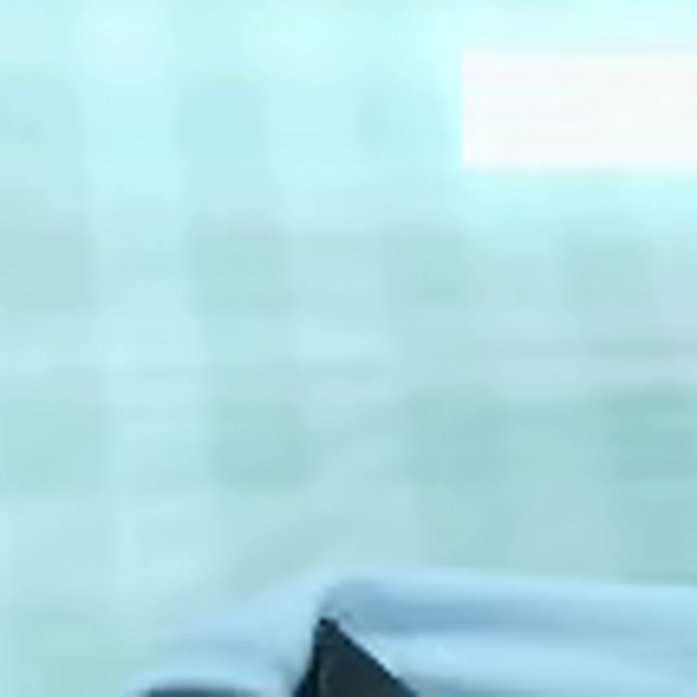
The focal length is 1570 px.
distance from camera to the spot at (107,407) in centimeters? roughly 56.7 cm
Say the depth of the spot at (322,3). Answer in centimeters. roughly 66.7 cm
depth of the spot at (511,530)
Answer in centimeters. roughly 57.7 cm
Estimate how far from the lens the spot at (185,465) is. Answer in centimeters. roughly 56.2 cm
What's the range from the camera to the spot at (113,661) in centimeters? roughly 52.4 cm
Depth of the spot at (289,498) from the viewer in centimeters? roughly 56.4 cm
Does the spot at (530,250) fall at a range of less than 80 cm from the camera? yes
